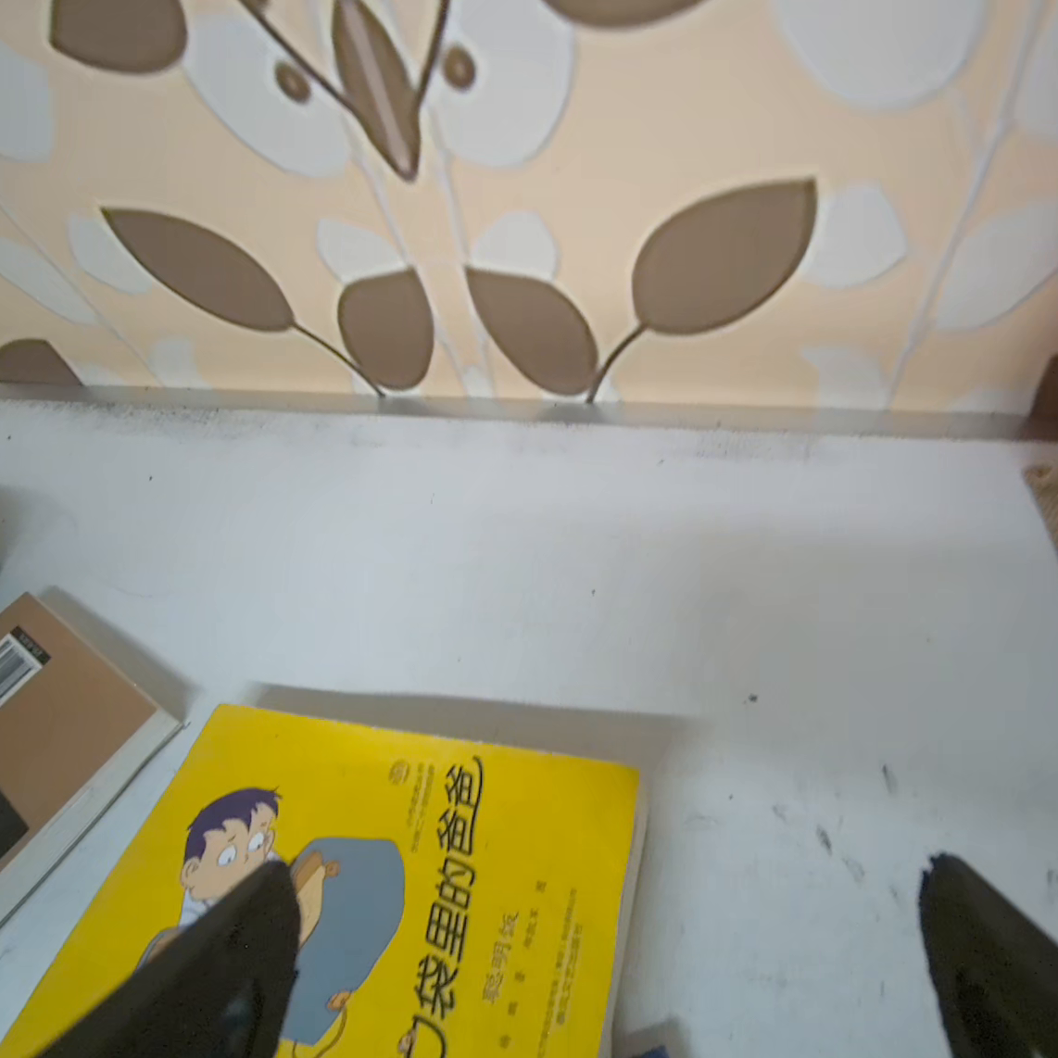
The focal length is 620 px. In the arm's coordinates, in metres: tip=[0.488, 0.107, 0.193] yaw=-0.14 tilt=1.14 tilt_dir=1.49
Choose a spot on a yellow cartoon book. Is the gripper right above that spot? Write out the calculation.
Yellow cartoon book: pixel (365, 915)
Where the gripper would land: (657, 1007)
Error right in the picture ≈ -0.107 m
Error up in the picture ≈ 0.024 m
Picture right, in the arm's axes = (cos(yaw), sin(yaw)) = (cos(-0.14), sin(-0.14)) = (0.990, -0.140)
Picture up, in the arm's axes = (-sin(yaw), cos(yaw)) = (0.140, 0.990)
Move = error right * picture right + error up * picture up = -0.107 * (0.990, -0.140) + 0.024 * (0.140, 0.990) = (-0.103, 0.039) m
Goal = tip + move = (0.488, 0.107) + (-0.103, 0.039) = (0.385, 0.146) m
Length of the move = sqrt((-0.103)^2 + 0.039^2) = 0.110 m
Lined up (within 0.02 m)? 0.110 >= 0.02, so no
